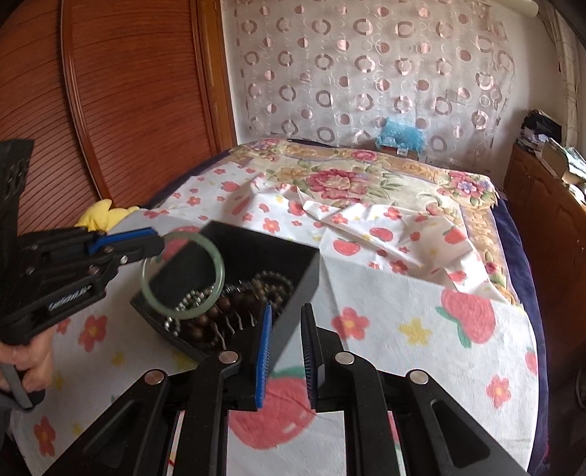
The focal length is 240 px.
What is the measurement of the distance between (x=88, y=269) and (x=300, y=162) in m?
1.18

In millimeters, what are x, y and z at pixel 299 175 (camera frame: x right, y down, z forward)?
(29, -287, 1083)

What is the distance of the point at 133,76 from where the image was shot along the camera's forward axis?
2.145 feet

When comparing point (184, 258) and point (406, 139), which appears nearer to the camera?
point (184, 258)

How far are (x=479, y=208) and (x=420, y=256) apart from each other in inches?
21.78

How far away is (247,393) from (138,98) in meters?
1.11

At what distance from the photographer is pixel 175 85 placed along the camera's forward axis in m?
0.88

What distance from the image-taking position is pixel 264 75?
1744mm

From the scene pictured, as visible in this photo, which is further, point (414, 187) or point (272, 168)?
point (272, 168)

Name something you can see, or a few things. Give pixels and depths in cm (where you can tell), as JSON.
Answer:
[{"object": "bangle", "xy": [217, 262]}, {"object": "black open-topped box", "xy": [287, 297]}, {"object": "white cloth", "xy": [405, 301], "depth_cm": 22.5}]

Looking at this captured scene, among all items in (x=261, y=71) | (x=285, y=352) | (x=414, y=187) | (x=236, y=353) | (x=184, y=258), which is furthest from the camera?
(x=261, y=71)

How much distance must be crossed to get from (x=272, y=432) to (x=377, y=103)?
6.596 ft

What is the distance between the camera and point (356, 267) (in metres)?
0.27

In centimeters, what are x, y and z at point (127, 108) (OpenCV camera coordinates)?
(-65.2, -53.0, 69.5)

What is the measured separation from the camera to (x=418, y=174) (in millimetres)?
1042

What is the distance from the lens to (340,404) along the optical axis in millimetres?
63

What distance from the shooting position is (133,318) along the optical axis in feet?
0.73

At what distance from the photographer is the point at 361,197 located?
0.91 m
